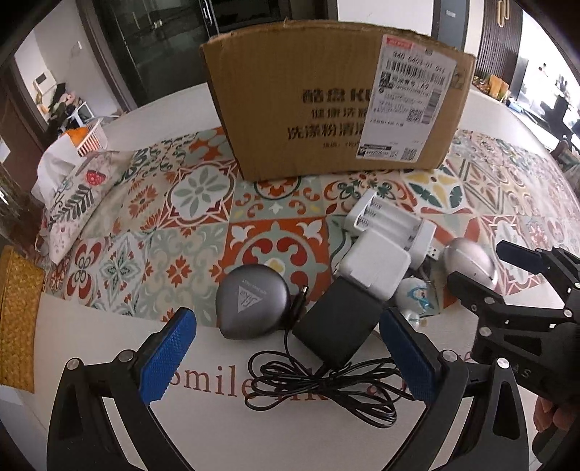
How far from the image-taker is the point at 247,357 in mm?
153

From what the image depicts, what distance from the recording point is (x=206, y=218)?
220 mm

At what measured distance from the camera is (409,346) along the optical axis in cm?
7.6

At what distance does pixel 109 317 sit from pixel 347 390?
24.5 cm

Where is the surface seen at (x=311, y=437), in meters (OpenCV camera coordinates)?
(0.017, 0.140, 0.119)

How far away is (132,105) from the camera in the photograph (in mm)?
1148

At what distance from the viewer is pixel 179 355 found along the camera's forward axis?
8.6cm

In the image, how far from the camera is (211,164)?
0.262 m

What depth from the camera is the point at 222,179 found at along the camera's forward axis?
0.246 meters

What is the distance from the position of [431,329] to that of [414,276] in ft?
0.156

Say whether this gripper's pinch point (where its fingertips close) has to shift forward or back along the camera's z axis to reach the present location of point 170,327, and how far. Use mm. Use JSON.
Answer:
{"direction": "back", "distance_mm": 44}

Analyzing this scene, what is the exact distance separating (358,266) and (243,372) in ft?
0.383

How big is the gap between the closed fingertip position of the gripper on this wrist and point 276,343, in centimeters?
4.7

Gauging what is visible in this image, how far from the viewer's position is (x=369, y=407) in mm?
107

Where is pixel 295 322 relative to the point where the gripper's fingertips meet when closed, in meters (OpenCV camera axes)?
(0.006, 0.023, 0.031)

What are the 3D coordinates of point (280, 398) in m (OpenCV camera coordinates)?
(-0.005, 0.111, 0.135)

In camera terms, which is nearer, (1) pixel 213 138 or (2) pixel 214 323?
(2) pixel 214 323

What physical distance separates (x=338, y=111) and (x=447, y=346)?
214mm

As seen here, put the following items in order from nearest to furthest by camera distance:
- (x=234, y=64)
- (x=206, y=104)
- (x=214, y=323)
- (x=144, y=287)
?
1. (x=234, y=64)
2. (x=214, y=323)
3. (x=144, y=287)
4. (x=206, y=104)

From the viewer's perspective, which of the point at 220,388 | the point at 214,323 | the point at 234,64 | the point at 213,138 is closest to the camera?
the point at 234,64

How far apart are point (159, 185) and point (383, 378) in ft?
1.085

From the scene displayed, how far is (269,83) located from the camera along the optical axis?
0.435 feet

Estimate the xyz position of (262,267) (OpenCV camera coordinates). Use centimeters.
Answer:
(-1.8, 1.5, 15.9)

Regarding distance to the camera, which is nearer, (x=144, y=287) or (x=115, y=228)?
(x=144, y=287)

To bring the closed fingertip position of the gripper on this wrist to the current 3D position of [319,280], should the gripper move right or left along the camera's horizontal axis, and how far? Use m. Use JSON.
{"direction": "right", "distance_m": 0.026}

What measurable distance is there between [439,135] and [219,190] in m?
0.248
